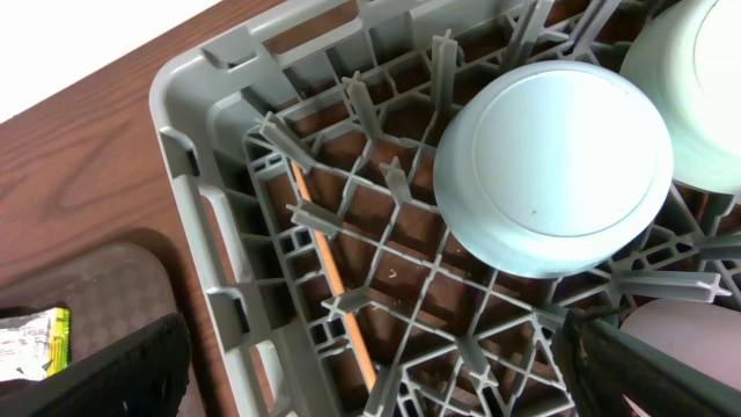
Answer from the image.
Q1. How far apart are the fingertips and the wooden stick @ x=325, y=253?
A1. Something like 6.6 in.

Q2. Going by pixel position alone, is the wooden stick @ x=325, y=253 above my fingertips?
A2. Yes.

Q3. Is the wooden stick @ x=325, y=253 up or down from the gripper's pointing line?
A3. It's down in the gripper's frame.

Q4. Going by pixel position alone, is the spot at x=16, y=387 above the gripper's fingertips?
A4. No.

